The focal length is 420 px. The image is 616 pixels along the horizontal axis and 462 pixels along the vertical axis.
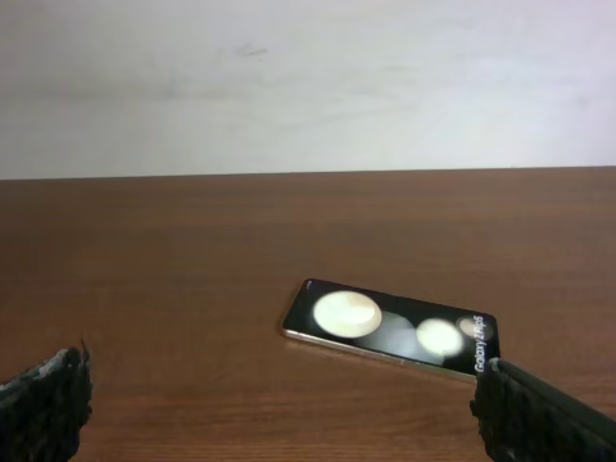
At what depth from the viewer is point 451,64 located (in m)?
0.56

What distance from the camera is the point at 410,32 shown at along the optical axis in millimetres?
535

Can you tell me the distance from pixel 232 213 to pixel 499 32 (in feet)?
1.35

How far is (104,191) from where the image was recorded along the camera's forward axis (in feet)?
1.91

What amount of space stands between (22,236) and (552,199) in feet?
2.15

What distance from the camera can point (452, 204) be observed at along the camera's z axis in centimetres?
53.7

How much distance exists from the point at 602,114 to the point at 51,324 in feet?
2.37

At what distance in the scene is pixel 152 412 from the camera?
27.7cm

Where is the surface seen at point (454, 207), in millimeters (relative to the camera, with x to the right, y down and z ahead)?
(184, -30, 530)

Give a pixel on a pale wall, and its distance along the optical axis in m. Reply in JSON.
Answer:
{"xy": [290, 77], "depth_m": 0.559}

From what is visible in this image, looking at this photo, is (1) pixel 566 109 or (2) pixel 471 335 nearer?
(2) pixel 471 335

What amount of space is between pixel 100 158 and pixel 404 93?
0.45 meters

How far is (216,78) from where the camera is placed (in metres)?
0.56

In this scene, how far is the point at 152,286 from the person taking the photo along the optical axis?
39.6 cm

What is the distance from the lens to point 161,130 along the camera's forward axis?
588 millimetres

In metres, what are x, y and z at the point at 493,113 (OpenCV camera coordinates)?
(0.258, -0.164, 0.589)

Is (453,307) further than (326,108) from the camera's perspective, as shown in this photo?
No

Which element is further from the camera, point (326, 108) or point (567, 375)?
point (326, 108)
